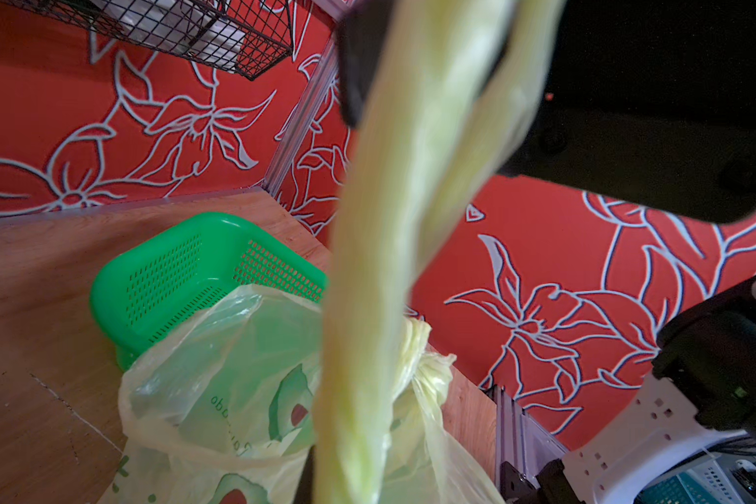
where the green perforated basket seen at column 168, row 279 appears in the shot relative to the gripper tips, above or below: above
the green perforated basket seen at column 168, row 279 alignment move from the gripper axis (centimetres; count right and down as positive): [-20.7, 10.3]
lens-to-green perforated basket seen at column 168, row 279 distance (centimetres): 40.8
